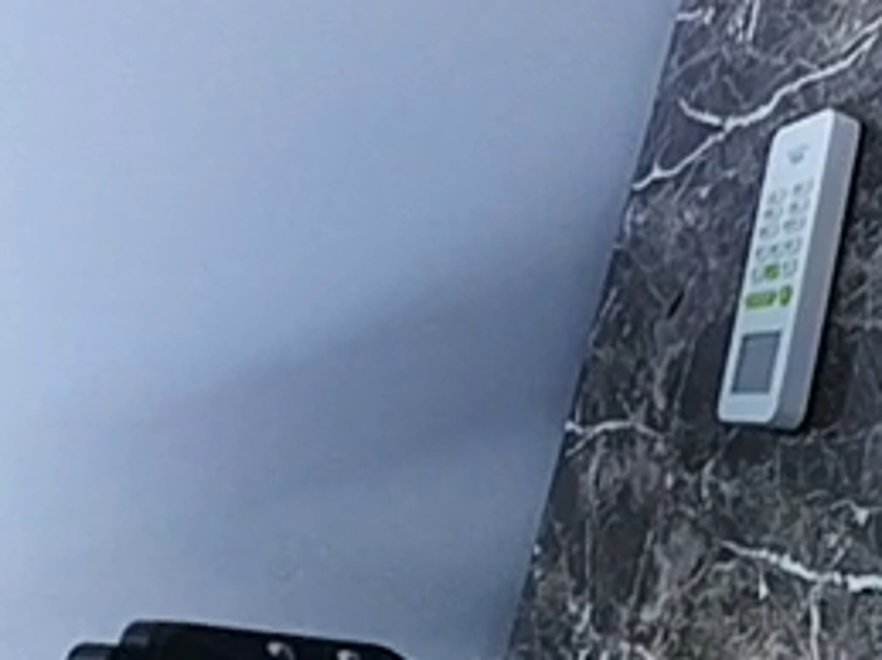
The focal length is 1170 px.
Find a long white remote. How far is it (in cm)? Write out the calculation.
Location: (774, 338)
Opposite edges: (758, 422), (820, 115)
Size in pixels = √((820 − 758)² + (422 − 115)²) = 313 px
True size ≈ 13.6 cm
Depth = focal length × true size / size in pixels = 1170 × 13.6 / 313 = 50.8 cm
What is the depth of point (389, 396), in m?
0.76
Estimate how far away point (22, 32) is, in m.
0.64
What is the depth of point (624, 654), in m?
0.60
